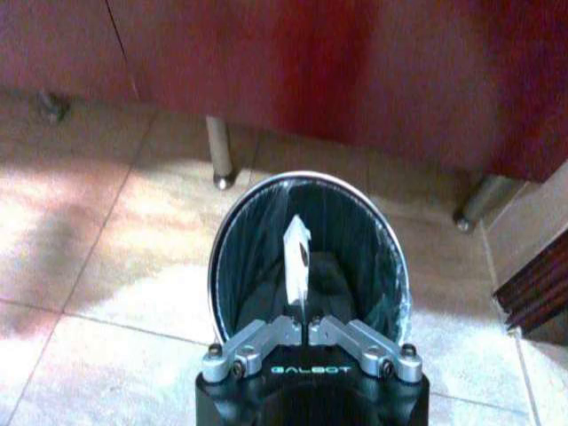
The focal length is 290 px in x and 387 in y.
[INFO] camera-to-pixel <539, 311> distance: 53.4 centimetres.
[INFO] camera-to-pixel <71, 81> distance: 55.2 centimetres.
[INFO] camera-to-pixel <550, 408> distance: 52.9 centimetres.
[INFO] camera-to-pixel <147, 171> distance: 73.7 centimetres.
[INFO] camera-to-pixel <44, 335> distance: 54.8 centimetres.
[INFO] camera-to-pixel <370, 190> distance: 74.6 centimetres.
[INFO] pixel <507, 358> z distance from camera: 57.0 centimetres.
